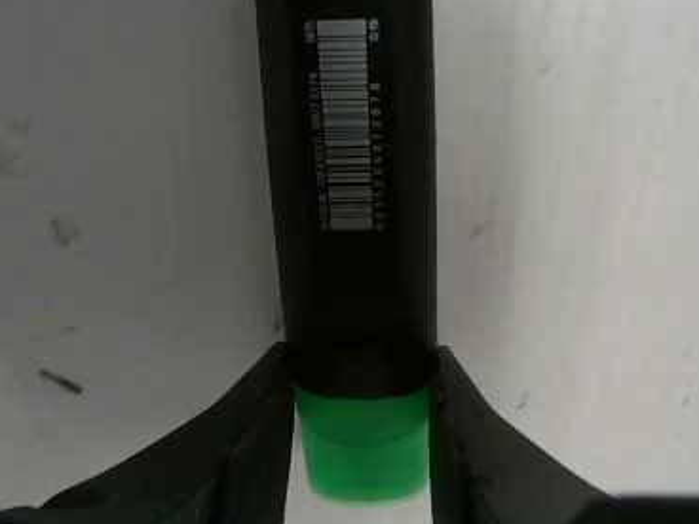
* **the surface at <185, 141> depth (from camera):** 12.3 centimeters
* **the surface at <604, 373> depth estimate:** 15.6 centimeters
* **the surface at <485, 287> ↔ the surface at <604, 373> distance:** 3.7 centimeters
